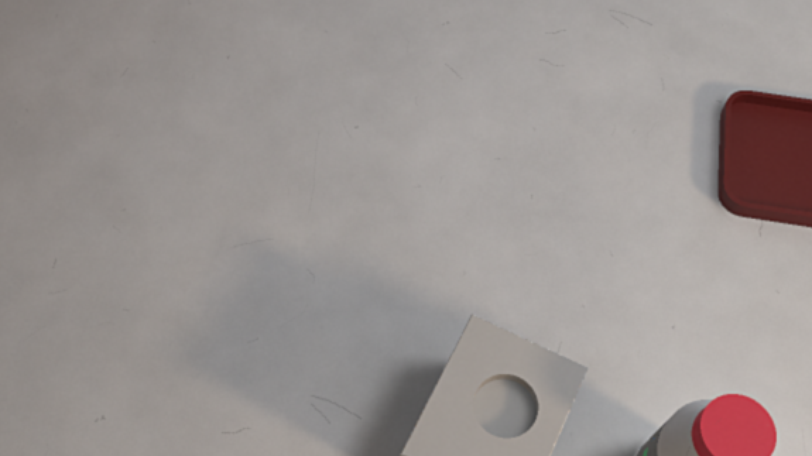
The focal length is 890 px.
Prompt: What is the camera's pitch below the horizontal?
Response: 63 degrees

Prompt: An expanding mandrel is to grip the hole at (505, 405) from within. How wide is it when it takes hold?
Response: 2.9 centimeters

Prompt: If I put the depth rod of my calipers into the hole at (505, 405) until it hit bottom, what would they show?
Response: 0.8 centimeters

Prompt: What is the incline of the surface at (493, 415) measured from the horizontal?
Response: 0 degrees

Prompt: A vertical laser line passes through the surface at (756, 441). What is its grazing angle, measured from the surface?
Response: 90 degrees

